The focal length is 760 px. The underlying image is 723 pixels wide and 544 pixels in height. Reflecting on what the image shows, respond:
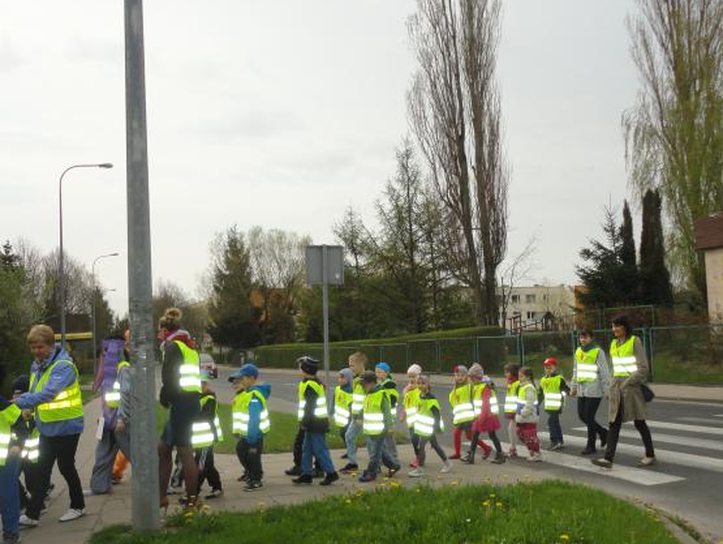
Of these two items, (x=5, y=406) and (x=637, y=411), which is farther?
(x=637, y=411)

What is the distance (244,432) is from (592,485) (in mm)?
3785

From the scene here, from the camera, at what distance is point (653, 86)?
108ft

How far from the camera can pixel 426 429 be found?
9003mm

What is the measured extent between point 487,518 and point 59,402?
372 cm

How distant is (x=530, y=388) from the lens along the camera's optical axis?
393 inches

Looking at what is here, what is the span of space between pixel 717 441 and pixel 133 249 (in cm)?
868

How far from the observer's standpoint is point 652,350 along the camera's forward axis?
22640 mm

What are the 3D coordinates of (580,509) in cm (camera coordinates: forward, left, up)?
(592, -174, -189)

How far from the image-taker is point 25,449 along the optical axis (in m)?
6.95

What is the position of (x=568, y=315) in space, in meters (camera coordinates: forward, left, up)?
(34.72, -9.59, -2.00)

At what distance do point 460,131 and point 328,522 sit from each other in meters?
31.3

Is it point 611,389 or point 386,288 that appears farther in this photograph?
point 386,288

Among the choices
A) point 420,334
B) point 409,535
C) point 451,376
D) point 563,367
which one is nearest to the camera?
point 409,535

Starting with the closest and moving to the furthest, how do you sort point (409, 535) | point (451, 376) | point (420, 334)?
point (409, 535), point (451, 376), point (420, 334)

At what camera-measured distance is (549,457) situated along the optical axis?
1019 centimetres

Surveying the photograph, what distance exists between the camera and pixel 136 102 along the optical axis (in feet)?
20.7

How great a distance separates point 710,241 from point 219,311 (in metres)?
51.4

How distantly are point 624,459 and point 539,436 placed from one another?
279 centimetres

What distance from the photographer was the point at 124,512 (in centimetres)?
706

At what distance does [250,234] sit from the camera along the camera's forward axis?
73.5 m

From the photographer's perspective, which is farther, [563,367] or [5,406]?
[563,367]

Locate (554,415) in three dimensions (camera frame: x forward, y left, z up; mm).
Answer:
(10712, -2767, -2059)
